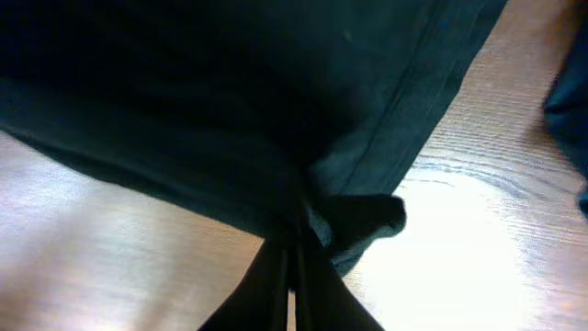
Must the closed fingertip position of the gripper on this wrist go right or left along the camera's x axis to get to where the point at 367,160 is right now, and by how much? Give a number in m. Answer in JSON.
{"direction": "right", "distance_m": 0.053}

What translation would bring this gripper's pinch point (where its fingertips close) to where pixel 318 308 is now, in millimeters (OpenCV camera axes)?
(5, -10, -43)

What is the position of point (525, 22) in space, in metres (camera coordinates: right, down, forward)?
(0.132, -0.080, 0.167)

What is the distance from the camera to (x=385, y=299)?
260 mm

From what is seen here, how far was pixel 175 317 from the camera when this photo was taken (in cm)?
31.4

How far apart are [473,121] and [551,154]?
0.182 ft

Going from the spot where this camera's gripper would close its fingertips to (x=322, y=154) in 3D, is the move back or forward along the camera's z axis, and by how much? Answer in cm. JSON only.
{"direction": "forward", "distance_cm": 11.3}

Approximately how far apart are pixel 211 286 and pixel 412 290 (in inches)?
7.25

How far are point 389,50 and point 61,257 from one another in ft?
1.191

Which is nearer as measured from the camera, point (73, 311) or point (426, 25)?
point (426, 25)

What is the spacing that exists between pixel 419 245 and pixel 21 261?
0.401m

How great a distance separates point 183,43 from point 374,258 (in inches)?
8.53

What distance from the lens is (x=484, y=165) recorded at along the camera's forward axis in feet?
0.664

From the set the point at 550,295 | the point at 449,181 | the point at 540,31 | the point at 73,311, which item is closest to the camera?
the point at 540,31

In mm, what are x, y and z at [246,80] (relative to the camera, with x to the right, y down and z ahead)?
(-30, -57, 202)

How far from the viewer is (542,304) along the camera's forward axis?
0.238 meters

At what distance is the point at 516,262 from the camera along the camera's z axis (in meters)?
0.227

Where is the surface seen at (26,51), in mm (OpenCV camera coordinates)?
(-186, -79, 207)

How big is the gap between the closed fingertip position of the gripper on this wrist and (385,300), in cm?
20.4

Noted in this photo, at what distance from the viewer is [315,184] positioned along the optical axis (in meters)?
0.215

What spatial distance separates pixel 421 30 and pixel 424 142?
0.232 feet

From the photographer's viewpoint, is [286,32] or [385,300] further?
[385,300]

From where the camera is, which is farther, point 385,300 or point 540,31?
point 385,300

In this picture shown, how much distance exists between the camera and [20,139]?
0.245 m

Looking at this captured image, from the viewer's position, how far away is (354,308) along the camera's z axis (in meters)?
0.052

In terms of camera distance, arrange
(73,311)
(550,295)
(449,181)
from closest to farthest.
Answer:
(449,181) → (550,295) → (73,311)

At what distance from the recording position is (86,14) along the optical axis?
7.78 inches
